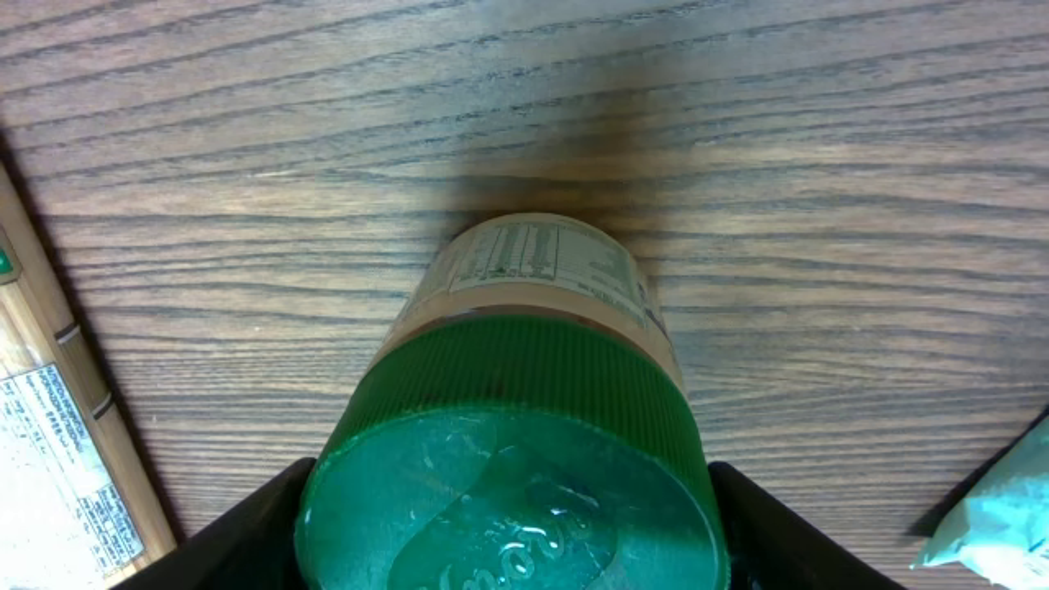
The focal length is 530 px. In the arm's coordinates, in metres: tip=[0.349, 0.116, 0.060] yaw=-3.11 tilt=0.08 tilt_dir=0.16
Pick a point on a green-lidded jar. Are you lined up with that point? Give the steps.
Green-lidded jar: at (512, 476)
Where the gripper would land: (518, 488)
Offset right in the picture ≈ 0.001 m
Offset up in the picture ≈ 0.019 m
Picture right, in the arm's axes = (cos(yaw), sin(yaw)) = (cos(-3.11), sin(-3.11)) = (-1.000, -0.032)
Picture up, in the arm's axes = (-sin(yaw), cos(yaw)) = (0.032, -1.000)
Move = offset right * picture right + offset up * picture up = 0.001 * (-1.000, -0.032) + 0.019 * (0.032, -1.000) = (0.000, -0.019) m
Goal = tip + move = (0.349, 0.116) + (0.000, -0.019) = (0.349, 0.097) m
Distance to move = sqrt(0.000^2 + (-0.019)^2) = 0.019 m
Lined up (within 0.02 m)? 0.019 < 0.02, so yes
